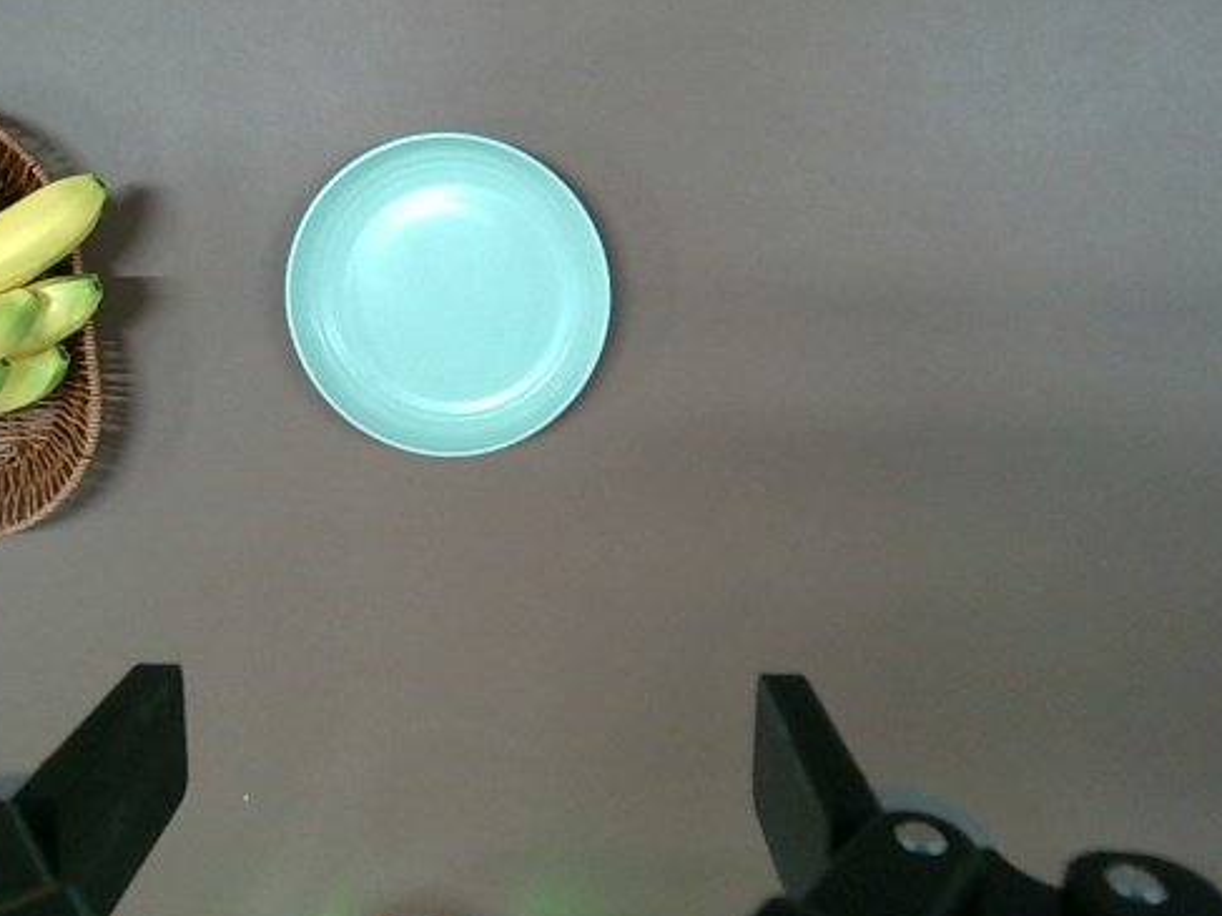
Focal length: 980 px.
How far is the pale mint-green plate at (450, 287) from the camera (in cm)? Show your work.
True span ≈ 19.8 cm
Opposite edges: (449, 134), (449, 455)
Span in the image = 455 − 134 = 321 px
Depth = focal length × true span / span in the image = 980 × 19.8 / 321 = 60.4 cm
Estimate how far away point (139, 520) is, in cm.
65.3
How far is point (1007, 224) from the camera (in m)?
0.601
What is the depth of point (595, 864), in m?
0.697
